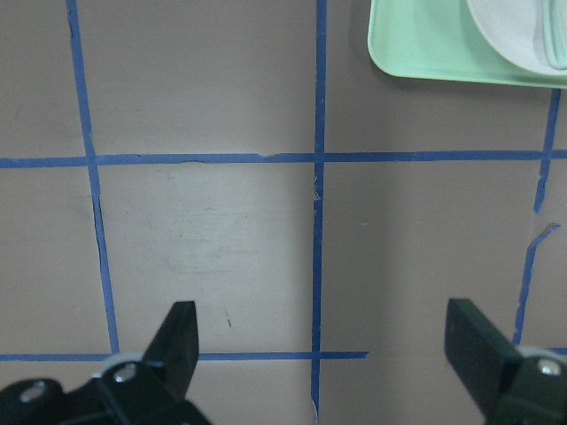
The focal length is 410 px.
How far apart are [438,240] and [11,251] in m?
0.475

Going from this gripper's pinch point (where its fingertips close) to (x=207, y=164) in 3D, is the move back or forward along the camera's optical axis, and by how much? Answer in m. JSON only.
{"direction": "forward", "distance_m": 0.276}

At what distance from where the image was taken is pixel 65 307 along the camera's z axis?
478 mm

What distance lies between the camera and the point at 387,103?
0.421 metres

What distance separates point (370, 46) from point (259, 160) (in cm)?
15.6

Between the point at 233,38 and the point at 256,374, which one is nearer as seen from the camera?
the point at 233,38

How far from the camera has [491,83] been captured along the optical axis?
41.6 centimetres

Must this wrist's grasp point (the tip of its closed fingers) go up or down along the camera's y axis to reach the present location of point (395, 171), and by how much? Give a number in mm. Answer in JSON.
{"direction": "up", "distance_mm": 81}

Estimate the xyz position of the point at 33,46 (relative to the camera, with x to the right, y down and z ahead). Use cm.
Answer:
(-25.2, -16.2, 40.4)

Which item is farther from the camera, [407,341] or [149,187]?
[407,341]

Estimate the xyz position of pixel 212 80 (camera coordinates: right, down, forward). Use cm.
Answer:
(-7.8, -13.1, 41.3)

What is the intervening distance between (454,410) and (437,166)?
31.3 cm

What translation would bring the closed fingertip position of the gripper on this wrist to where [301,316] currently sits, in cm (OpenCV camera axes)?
(0.1, 8.4, 32.3)

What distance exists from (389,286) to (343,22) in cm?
28.5

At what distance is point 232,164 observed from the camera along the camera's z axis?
0.435 m

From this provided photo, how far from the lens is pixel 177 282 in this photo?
46.9 centimetres

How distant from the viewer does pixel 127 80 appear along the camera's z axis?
41.3 centimetres

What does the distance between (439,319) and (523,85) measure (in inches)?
10.54

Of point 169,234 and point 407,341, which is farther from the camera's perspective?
point 407,341

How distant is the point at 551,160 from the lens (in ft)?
1.434

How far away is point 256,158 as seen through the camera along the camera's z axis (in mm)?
434

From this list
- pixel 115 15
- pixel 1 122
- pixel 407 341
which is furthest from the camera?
pixel 407 341

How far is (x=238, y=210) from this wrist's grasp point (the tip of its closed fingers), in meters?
0.299

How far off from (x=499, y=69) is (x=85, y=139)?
0.424 meters

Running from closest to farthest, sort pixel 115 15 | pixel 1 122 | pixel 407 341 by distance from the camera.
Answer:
1. pixel 115 15
2. pixel 1 122
3. pixel 407 341

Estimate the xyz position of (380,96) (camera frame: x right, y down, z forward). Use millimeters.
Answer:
(91, -116, 419)

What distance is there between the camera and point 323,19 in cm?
39.9
